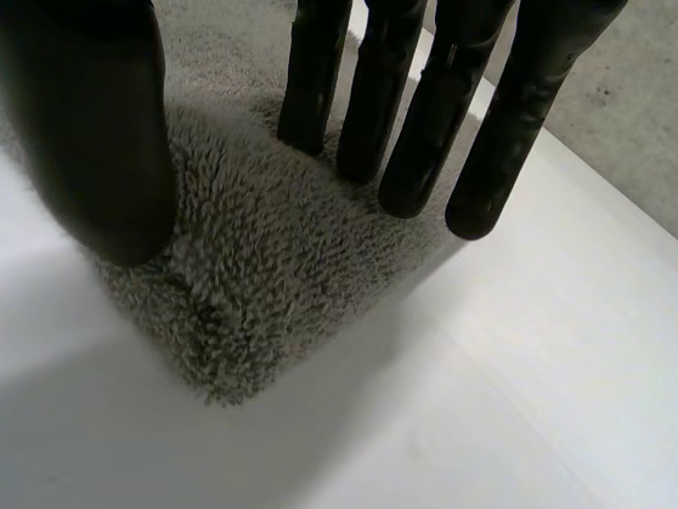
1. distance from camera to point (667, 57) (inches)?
I'd estimate 22.2 inches.
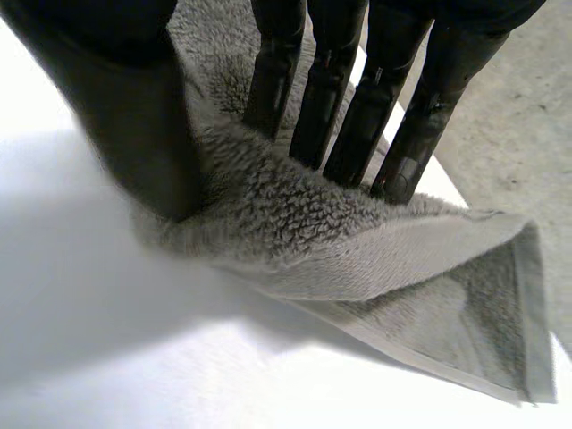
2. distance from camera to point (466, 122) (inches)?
I'd estimate 23.7 inches.
